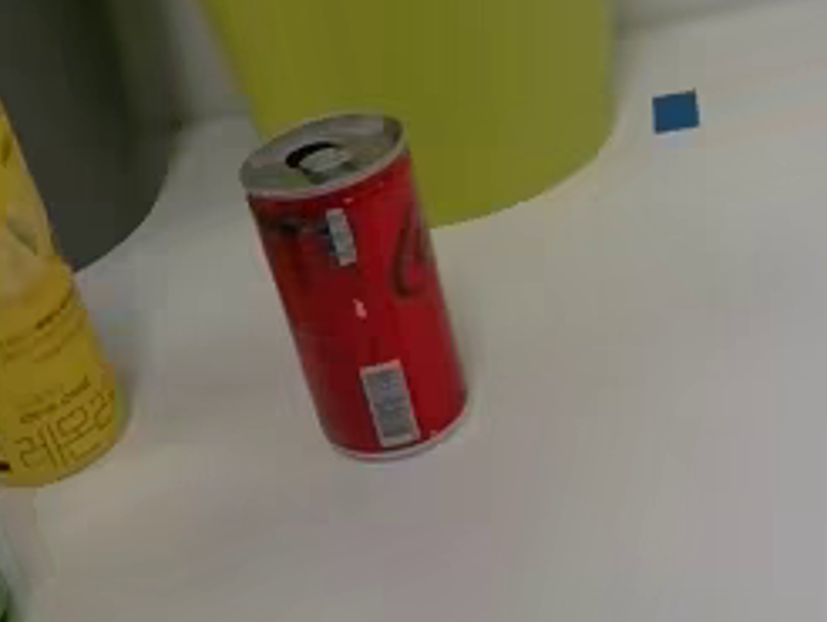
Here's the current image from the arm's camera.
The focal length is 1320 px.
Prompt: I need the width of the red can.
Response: 49 millimetres

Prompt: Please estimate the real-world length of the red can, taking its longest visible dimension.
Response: 113 millimetres

